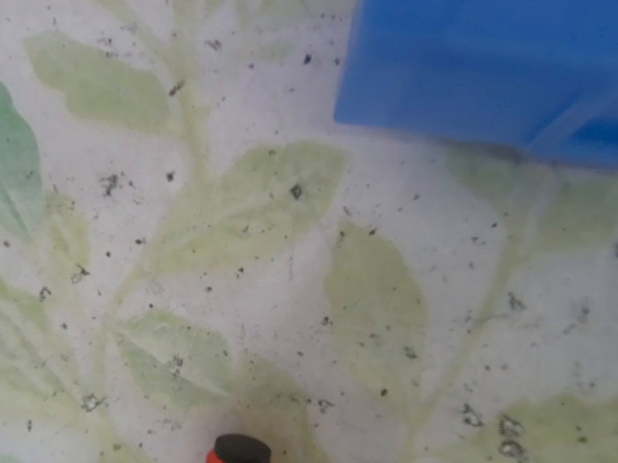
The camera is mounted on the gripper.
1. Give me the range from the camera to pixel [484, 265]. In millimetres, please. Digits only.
121
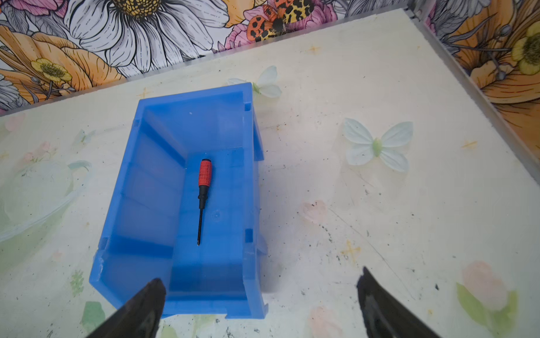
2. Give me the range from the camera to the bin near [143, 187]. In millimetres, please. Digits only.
228
